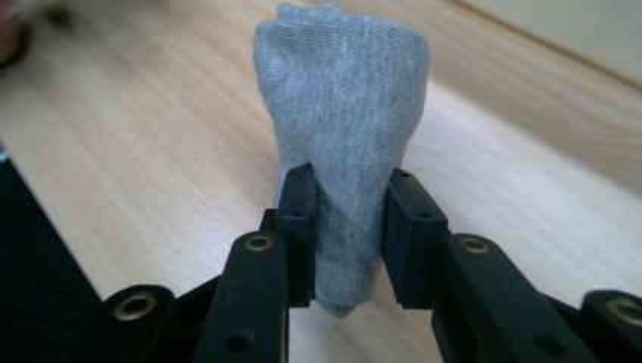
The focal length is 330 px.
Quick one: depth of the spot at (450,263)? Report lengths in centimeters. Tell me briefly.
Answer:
The depth is 6.8 cm.
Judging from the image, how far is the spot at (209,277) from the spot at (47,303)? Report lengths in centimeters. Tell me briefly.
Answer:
~8.6 cm
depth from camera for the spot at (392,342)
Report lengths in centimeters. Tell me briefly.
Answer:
About 12.3 cm from the camera.
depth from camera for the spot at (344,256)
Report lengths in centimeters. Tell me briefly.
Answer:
Around 9.4 cm.
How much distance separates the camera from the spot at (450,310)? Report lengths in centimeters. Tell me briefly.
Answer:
Roughly 6.8 cm.
